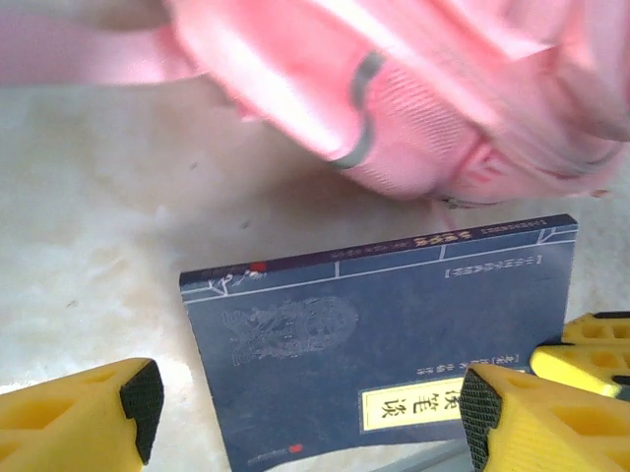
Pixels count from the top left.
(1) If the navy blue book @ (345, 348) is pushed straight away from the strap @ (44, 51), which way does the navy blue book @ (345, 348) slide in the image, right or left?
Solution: Right
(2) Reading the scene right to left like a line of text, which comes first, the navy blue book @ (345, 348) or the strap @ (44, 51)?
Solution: The navy blue book
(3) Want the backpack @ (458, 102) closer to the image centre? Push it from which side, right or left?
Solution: Right
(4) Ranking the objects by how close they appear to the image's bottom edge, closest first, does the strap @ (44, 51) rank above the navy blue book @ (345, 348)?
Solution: No
